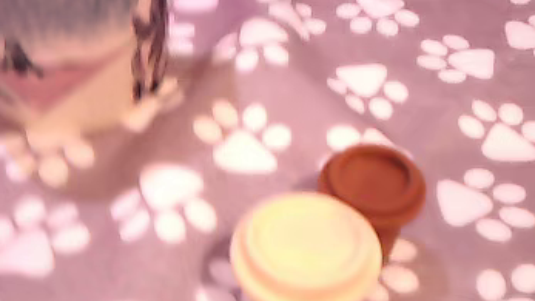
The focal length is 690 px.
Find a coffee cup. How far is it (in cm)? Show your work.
Location: (372, 176)
Opposite edges: (343, 151), (408, 222)
Size in pixels = √((408 - 343)² + (222 - 151)²) = 96 px
Physical size ≈ 2.8 cm
Distance = focal length × physical size / size in pixels = 690 × 2.8 / 96 = 20.1 cm
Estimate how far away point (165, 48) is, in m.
0.261
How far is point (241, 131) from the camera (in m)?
0.242
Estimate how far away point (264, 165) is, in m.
0.236
